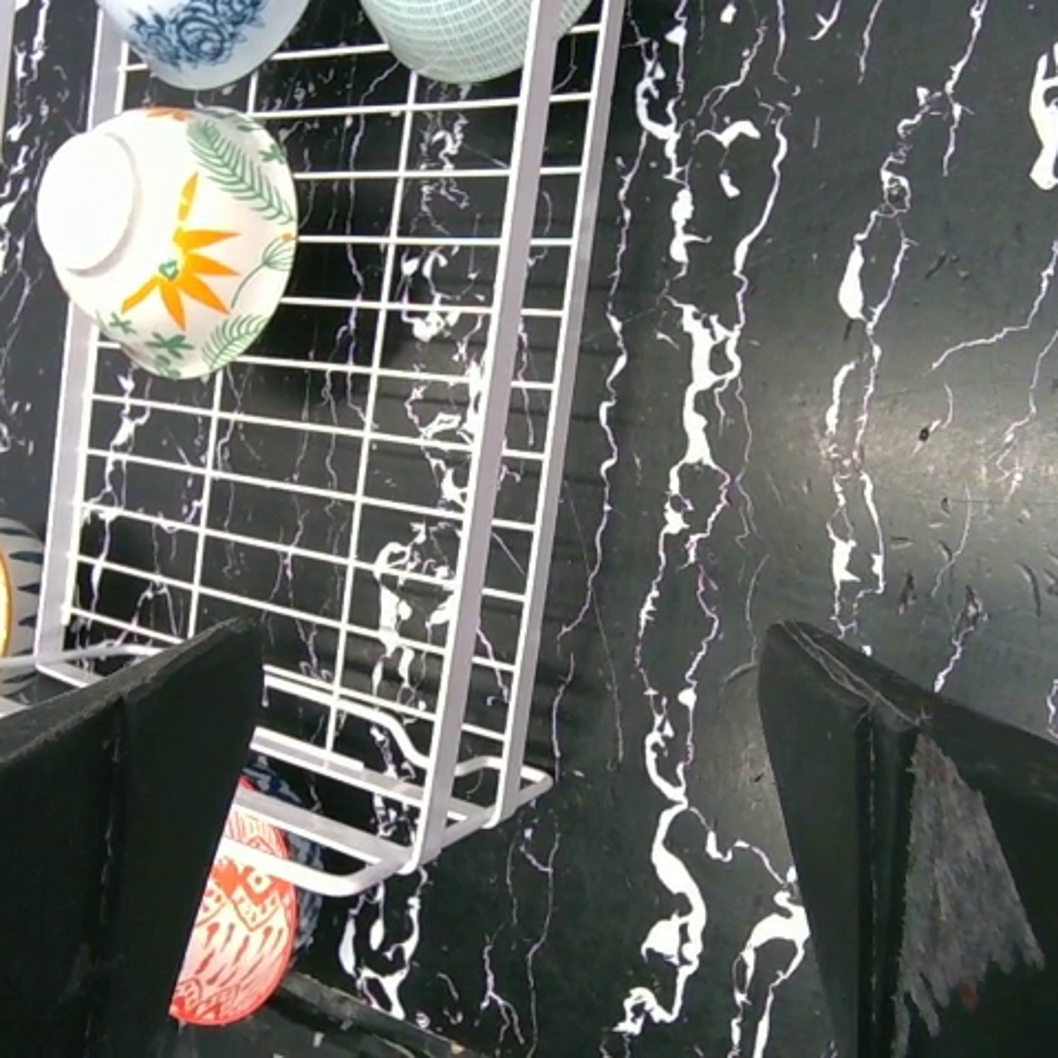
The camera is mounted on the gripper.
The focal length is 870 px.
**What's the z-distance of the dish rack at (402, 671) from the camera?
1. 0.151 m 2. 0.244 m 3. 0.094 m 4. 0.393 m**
4. 0.393 m

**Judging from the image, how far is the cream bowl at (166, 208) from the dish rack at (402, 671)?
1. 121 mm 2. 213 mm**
2. 213 mm

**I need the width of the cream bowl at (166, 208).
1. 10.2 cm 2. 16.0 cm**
1. 10.2 cm

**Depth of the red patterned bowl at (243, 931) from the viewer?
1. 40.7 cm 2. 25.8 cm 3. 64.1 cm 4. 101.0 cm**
1. 40.7 cm

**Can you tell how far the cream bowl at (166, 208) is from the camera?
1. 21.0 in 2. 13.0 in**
2. 13.0 in

